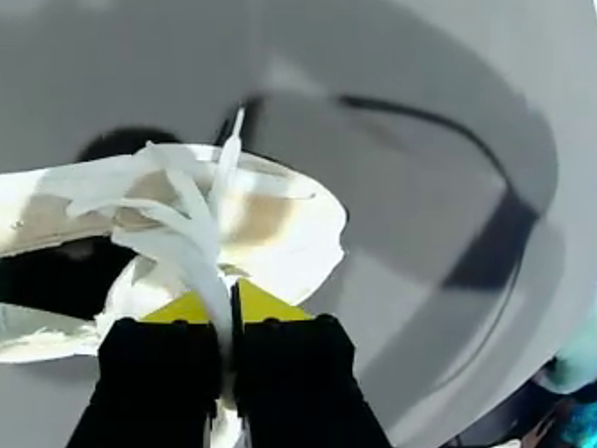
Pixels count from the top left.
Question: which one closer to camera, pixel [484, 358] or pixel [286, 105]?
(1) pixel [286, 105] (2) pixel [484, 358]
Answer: (1)

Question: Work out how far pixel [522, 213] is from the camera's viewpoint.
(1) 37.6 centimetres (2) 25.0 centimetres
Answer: (1)

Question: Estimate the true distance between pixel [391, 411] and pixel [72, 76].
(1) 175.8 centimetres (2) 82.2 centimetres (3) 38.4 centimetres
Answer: (3)

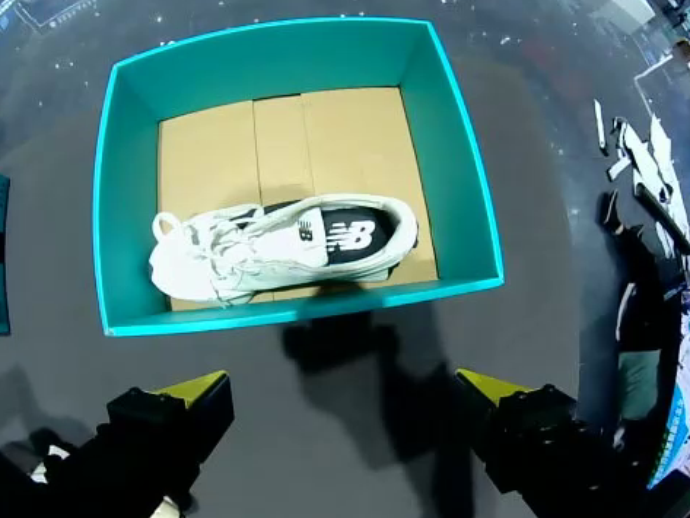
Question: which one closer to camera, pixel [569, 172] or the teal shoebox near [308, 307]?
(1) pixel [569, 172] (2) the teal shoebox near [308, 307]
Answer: (2)

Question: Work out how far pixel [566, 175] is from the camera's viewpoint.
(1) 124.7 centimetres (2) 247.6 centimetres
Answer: (1)

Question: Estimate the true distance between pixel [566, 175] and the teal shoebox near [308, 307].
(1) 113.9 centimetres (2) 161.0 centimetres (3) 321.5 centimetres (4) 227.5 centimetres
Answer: (2)

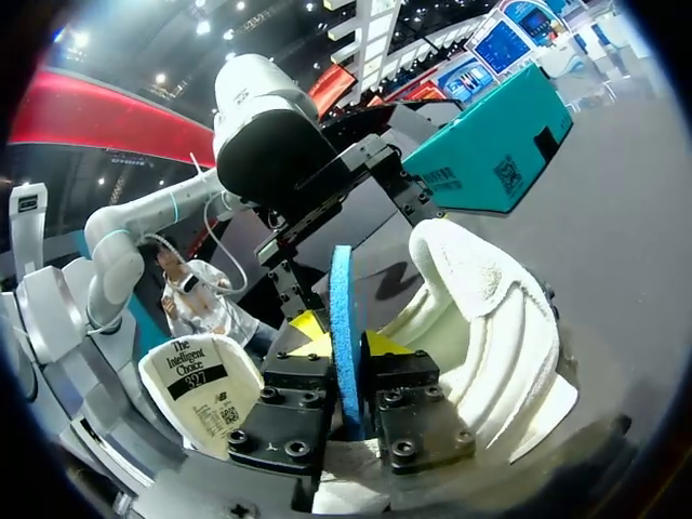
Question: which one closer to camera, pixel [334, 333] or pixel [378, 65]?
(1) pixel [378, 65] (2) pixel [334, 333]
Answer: (2)

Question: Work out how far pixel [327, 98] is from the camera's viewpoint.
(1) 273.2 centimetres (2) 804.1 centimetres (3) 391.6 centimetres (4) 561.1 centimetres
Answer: (4)

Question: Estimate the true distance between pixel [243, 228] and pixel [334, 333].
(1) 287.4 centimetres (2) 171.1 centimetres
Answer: (1)

